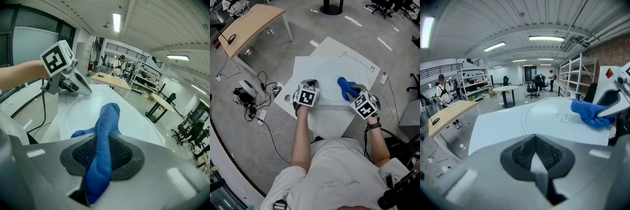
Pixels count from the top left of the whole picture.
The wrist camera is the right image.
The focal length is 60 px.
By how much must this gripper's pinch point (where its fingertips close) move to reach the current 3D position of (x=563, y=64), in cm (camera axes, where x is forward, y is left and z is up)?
(388.9, -318.4, 355.4)

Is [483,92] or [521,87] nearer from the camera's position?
[483,92]

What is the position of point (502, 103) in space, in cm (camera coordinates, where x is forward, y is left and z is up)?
(284.2, 105.4, 8.5)

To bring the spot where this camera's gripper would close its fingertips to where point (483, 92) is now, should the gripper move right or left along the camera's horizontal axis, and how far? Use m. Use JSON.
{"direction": "left", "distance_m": 2.969}

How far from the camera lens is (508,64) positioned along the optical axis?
516.5 cm

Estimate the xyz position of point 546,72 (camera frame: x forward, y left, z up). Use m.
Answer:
(4.807, -1.887, 2.861)

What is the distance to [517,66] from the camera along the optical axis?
5.068 m

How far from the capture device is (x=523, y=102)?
2806 millimetres

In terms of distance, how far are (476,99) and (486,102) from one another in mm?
785

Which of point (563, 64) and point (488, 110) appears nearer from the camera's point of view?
point (488, 110)

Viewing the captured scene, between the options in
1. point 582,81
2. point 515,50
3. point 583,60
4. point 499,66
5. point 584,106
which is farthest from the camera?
point 499,66

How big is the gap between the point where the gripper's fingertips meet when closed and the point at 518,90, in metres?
4.663

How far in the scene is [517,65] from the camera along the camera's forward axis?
502.7cm

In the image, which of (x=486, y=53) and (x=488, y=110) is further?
(x=486, y=53)

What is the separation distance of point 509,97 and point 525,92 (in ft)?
3.636

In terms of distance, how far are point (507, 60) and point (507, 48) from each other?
7.007 ft

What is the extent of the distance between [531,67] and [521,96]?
321.7 centimetres

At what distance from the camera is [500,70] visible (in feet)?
18.216

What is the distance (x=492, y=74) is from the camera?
5873 millimetres

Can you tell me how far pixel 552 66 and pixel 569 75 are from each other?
10.206 ft

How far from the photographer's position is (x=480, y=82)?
311.0cm

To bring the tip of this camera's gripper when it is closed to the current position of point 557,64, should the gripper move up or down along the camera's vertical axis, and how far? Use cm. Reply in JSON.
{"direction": "up", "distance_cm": 366.7}

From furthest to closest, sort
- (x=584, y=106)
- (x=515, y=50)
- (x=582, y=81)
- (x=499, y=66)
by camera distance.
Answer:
(x=499, y=66), (x=515, y=50), (x=582, y=81), (x=584, y=106)

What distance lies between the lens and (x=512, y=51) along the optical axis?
3075 mm

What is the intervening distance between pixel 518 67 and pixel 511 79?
1.391 metres

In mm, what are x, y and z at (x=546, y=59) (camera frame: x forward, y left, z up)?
(3728, -1551, 3419)

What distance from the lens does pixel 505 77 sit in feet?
12.449
